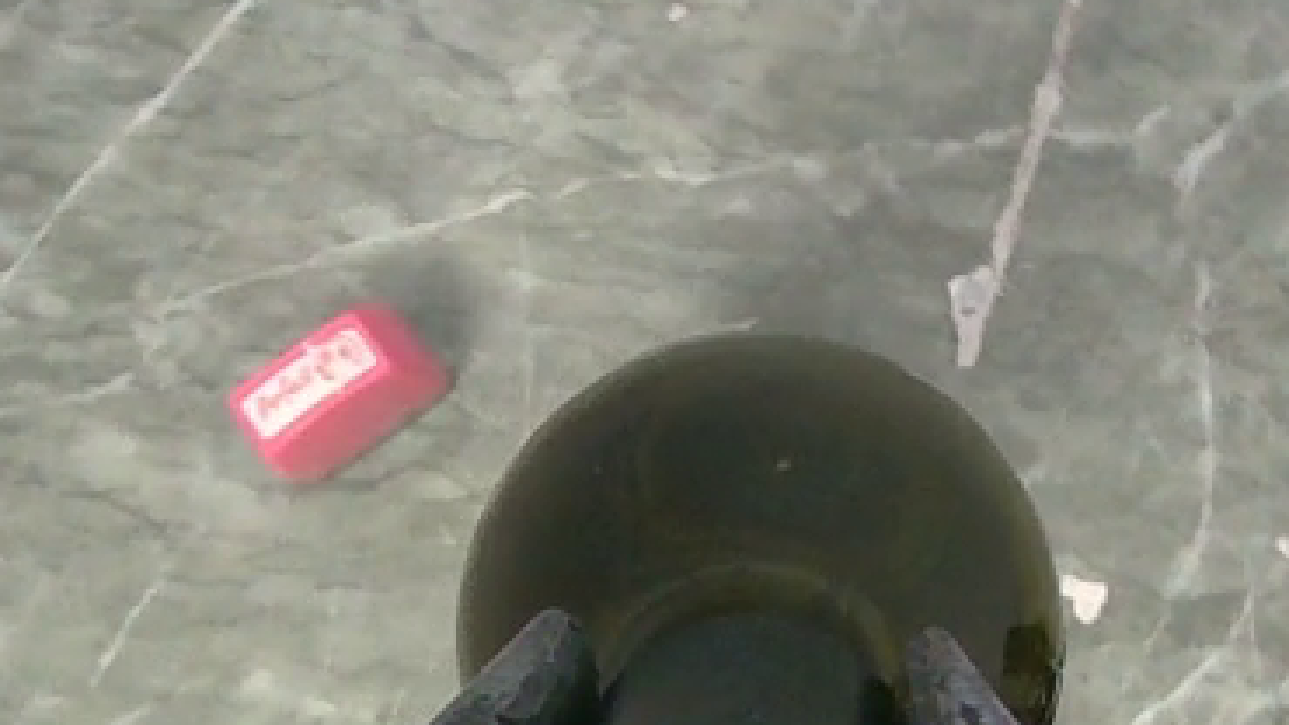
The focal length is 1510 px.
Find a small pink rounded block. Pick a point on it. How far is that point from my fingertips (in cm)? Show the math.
Where the fingertips would meet: at (756, 650), depth ≈ 14.9 cm
Small pink rounded block: at (357, 378), depth ≈ 32.2 cm
Ahead = object depth - fingertip depth = 32.2 - 14.9 = 17.3 cm
Right of the fingertips ≈ -9.3 cm
Down from the fingertips ≈ -3.8 cm
Total distance = √(ahead² + right² + down²) = √(17.3² + (-9.3)² + (-3.8)²) = 20.0 cm
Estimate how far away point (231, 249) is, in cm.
37.1
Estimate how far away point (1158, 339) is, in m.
0.39
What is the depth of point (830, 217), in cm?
38.1
